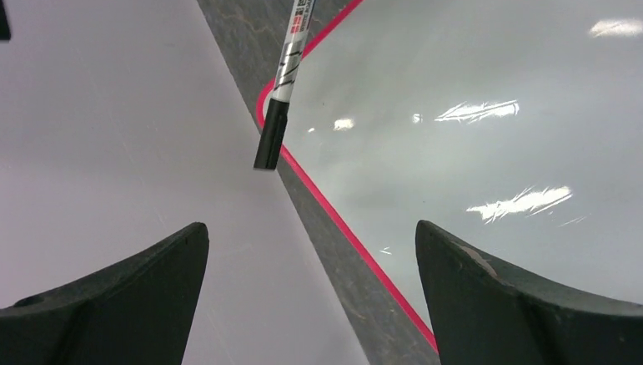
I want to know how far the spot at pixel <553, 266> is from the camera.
22.7cm
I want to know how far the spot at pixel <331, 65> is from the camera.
27.8cm
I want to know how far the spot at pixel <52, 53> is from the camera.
57.8cm
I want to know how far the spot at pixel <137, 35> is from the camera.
65.7cm
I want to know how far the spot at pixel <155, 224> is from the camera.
61.8cm
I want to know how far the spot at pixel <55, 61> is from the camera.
57.9cm
